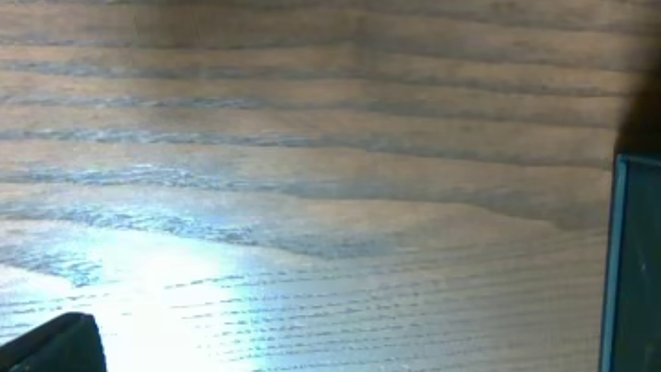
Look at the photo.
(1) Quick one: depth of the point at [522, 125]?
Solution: Around 19.9 centimetres.
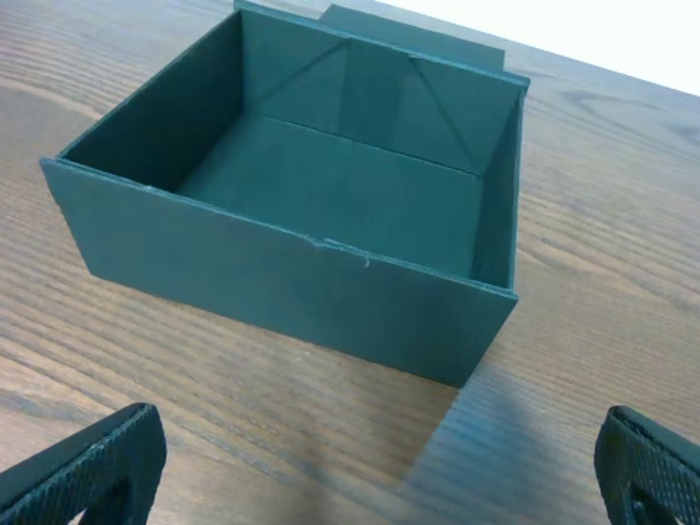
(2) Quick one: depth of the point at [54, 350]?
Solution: Around 22.7 centimetres.
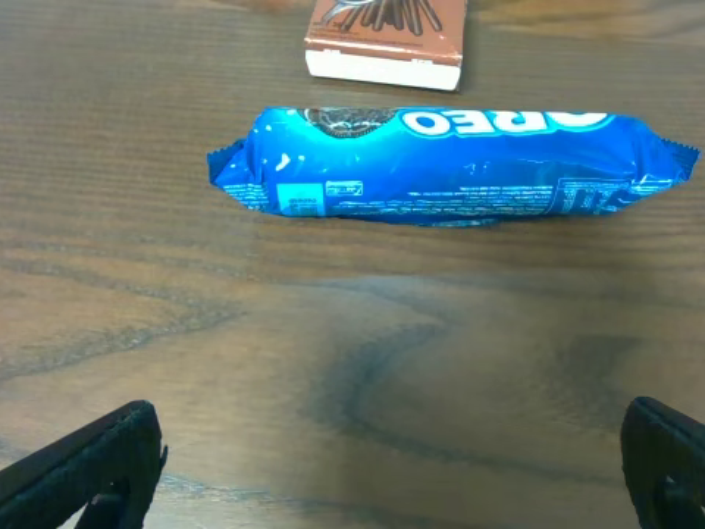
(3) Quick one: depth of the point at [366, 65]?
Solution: Around 22.9 centimetres.
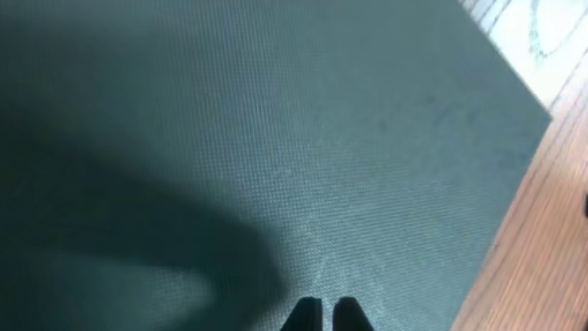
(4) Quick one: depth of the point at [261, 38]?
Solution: Around 20.4 centimetres.
